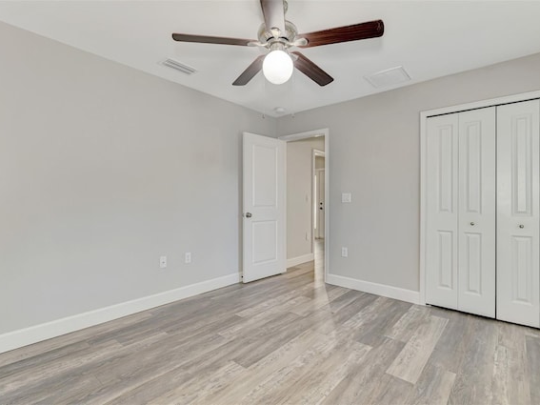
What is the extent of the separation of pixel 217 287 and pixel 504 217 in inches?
127

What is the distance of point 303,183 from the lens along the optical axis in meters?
5.02

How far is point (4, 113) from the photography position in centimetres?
215

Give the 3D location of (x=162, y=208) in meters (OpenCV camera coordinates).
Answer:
(-1.18, 0.06, 3.04)

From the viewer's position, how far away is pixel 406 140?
10.0 ft

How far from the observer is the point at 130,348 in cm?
217

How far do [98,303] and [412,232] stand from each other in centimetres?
330

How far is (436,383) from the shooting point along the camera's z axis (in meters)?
1.67

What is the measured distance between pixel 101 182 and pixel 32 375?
154cm

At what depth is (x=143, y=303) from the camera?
289 centimetres

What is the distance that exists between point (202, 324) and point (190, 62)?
8.20ft

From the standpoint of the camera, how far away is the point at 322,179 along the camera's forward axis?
28.4ft

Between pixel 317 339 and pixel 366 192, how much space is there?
1892 millimetres

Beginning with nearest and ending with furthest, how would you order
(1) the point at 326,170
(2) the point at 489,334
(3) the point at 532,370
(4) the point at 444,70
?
(3) the point at 532,370 → (2) the point at 489,334 → (4) the point at 444,70 → (1) the point at 326,170

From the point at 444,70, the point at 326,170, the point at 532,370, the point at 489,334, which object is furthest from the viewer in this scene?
the point at 326,170

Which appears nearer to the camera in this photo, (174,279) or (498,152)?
(498,152)

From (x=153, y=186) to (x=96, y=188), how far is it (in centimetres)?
53

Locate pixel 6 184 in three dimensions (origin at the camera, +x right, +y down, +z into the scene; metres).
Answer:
(-2.01, -0.14, 2.15)

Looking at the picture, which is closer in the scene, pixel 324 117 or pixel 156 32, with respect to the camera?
pixel 156 32

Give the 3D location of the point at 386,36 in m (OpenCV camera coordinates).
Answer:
(0.94, -1.34, 2.16)

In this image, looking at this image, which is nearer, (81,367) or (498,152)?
(81,367)

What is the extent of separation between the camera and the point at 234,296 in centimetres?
324

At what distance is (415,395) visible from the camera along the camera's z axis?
5.16ft
